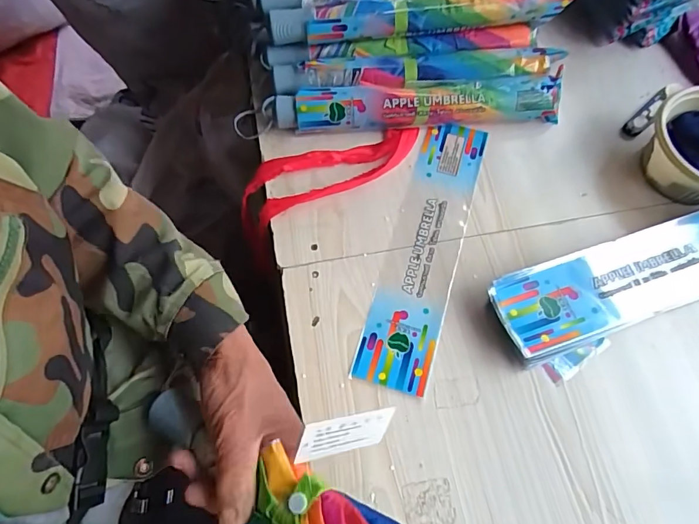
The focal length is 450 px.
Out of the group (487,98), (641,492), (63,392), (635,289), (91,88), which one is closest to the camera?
(63,392)

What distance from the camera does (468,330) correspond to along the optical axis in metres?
0.464

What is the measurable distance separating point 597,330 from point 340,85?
0.389 metres

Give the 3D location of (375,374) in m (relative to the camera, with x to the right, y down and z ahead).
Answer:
(0.025, 0.112, 0.443)

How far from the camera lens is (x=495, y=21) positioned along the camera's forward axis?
553mm

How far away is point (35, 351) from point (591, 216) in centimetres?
54.2

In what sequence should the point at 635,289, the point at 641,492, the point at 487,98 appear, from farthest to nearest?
the point at 487,98 → the point at 635,289 → the point at 641,492

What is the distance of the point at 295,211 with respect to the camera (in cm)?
50.6

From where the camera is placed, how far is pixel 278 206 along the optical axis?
508 millimetres

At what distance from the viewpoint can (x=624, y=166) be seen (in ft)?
1.794

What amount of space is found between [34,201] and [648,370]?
544 mm

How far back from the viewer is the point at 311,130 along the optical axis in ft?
1.762

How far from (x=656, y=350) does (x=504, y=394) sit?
6.43 inches

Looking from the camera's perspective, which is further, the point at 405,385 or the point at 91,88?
the point at 91,88

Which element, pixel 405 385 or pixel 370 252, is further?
pixel 370 252

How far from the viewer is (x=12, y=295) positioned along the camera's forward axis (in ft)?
0.846

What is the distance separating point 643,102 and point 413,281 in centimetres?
40.2

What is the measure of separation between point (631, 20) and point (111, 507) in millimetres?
779

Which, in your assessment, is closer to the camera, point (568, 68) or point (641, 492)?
point (641, 492)

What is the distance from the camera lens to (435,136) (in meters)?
0.553

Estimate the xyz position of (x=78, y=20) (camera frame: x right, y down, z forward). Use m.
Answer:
(-0.530, -0.471, 0.869)

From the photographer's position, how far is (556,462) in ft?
1.377

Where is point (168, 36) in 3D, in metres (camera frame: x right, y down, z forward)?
(-0.351, -0.438, 0.864)
